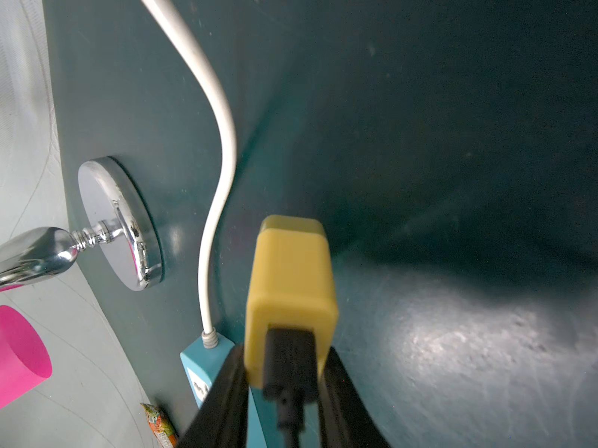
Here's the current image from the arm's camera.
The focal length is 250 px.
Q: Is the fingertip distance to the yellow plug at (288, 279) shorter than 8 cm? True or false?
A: true
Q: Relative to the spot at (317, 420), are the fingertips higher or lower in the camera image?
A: higher
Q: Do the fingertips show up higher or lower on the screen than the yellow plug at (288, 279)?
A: lower
